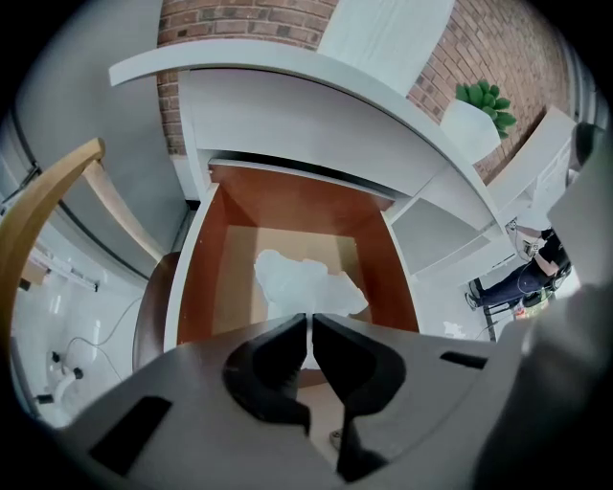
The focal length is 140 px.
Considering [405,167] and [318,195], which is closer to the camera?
[405,167]

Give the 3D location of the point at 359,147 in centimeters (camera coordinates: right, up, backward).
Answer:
(5.6, 10.4, -13.5)

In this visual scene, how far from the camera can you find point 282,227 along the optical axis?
11.12 inches

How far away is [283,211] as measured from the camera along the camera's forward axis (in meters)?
0.245

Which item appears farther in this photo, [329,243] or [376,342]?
[329,243]

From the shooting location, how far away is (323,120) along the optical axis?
0.361 feet

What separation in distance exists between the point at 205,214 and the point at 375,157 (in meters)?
0.213

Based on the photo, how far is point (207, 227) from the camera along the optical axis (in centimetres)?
16.1

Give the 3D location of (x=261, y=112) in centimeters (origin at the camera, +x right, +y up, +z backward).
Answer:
(-4.1, 11.7, -9.9)

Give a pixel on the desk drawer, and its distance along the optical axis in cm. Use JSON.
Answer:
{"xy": [194, 286], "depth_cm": 13.2}

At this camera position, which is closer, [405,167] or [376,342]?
[376,342]

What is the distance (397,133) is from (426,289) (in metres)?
1.099

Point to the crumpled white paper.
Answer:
[307, 284]

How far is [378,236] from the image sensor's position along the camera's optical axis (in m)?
0.250

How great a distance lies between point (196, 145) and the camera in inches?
4.40

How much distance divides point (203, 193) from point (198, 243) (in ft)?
0.242

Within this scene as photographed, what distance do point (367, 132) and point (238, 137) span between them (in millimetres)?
130

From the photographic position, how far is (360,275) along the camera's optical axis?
0.929 ft

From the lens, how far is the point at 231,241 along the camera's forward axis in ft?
0.815
